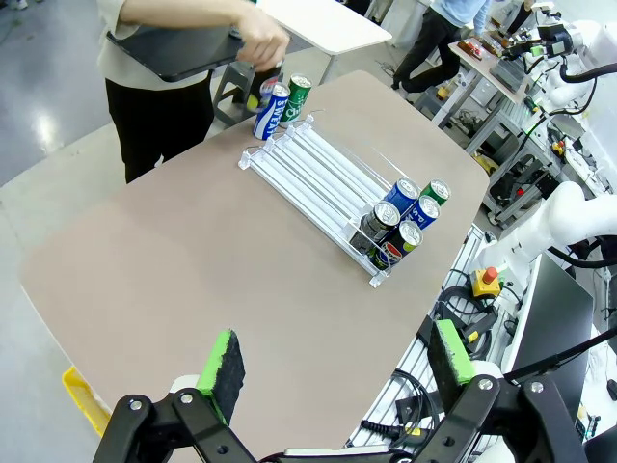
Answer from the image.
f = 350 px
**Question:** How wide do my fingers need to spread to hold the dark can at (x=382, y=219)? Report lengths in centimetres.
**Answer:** 5.3

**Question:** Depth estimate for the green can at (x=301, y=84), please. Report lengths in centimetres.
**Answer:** 73.1

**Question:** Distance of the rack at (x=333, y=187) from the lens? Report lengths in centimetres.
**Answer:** 76.4

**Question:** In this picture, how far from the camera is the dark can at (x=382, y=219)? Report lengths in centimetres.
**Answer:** 60.2

